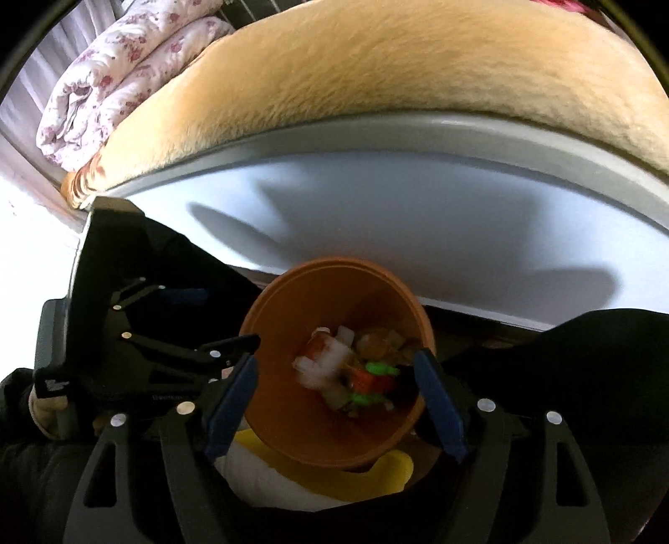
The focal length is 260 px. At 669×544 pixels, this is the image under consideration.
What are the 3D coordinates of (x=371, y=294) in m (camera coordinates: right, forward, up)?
(0.048, 0.360, -0.006)

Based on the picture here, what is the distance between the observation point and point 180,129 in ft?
0.424

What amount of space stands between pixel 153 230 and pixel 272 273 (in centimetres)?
33.3

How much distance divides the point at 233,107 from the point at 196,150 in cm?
5.5

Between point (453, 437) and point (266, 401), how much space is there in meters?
0.299

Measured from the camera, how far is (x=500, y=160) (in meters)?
0.106

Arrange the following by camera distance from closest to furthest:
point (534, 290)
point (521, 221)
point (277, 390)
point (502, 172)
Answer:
1. point (502, 172)
2. point (521, 221)
3. point (534, 290)
4. point (277, 390)

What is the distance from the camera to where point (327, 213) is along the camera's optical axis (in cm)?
26.6

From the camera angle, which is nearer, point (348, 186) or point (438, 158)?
point (438, 158)

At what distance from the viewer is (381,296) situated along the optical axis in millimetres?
344

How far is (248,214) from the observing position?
32.3cm

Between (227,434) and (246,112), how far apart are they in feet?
0.494

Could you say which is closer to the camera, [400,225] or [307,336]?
[400,225]

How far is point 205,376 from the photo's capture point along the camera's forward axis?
132 mm

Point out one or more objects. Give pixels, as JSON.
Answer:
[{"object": "floral quilt", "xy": [109, 75]}, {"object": "green scrap", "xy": [379, 370]}, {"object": "beige fluffy blanket", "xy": [376, 67]}]

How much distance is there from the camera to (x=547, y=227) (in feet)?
0.501

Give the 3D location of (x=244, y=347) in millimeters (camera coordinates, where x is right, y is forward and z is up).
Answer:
(-68, 176, -42)

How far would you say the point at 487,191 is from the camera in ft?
0.500
